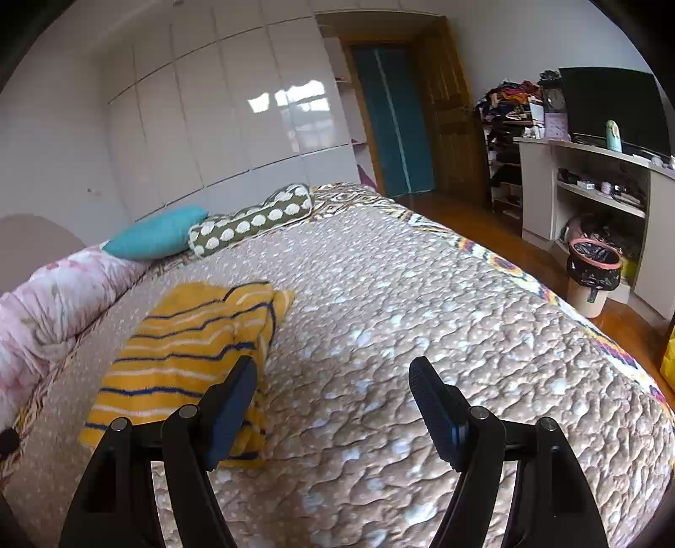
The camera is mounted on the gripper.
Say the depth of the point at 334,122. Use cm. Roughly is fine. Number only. 184
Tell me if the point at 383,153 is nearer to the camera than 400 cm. Yes.
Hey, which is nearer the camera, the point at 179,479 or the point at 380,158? point at 179,479
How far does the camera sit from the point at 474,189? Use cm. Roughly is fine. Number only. 216
